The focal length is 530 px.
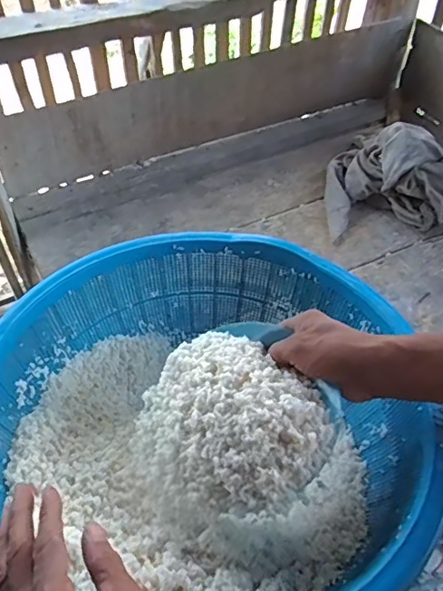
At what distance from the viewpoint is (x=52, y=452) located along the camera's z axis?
0.525 m

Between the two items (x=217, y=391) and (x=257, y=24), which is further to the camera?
(x=257, y=24)

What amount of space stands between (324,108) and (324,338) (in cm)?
86.0

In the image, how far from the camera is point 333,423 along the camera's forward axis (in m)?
0.452

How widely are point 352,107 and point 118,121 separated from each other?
55.0 centimetres

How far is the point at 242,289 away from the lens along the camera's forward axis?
66.8cm

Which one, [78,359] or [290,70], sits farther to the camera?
[290,70]

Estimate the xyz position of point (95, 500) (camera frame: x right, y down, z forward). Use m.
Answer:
(-0.114, 0.184, 0.485)

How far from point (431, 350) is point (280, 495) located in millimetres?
164

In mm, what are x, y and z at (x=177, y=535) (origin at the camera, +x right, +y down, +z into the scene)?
(-38, 202, 462)

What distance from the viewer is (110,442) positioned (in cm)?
55.2

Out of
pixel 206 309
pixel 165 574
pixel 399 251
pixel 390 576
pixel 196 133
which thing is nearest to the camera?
pixel 390 576

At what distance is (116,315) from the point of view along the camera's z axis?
25.47 inches

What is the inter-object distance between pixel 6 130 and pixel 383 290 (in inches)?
27.05

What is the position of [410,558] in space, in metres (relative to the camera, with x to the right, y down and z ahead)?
(0.132, 0.183, 0.391)

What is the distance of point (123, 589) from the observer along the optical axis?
1.078ft

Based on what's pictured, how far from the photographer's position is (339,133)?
1108mm

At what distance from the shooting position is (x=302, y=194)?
0.977 meters

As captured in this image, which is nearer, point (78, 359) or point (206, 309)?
point (78, 359)

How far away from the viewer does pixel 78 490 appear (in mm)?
489

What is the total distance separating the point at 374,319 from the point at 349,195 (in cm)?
40.7

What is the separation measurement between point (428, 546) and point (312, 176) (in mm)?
737

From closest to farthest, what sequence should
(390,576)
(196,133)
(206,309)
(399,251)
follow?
(390,576), (206,309), (399,251), (196,133)
